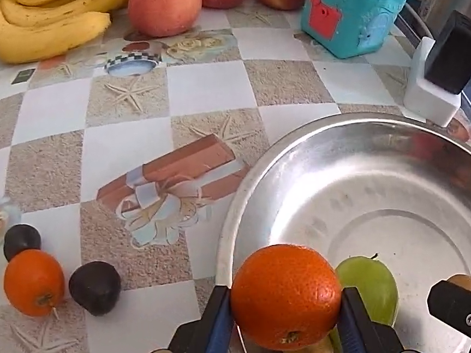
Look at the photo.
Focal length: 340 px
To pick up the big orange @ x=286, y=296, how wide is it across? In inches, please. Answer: 1.5 in
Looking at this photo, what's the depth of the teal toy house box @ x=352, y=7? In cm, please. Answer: 25.6 cm
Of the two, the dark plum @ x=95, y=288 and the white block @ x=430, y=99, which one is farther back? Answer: the white block
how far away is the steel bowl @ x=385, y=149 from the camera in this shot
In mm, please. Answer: 234 mm
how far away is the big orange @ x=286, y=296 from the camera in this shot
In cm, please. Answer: 10.2 cm
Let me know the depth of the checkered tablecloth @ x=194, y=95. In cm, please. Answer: 24.6 cm
